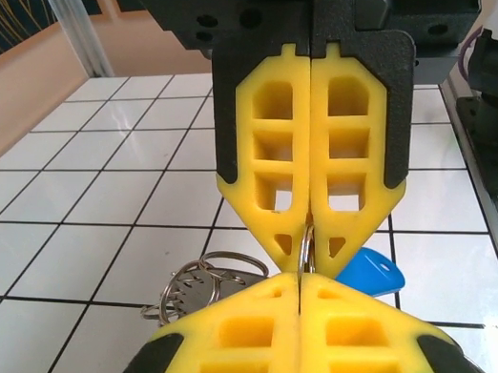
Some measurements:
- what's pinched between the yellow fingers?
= a thin, shiny metal piece
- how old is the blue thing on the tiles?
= Can't tell its age from a photo.
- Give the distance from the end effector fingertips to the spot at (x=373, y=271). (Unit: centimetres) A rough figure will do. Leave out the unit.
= 5
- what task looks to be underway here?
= Looks like the gripper is handling a thin metal item over a white tiled surface, but the exact goal isn't clear.
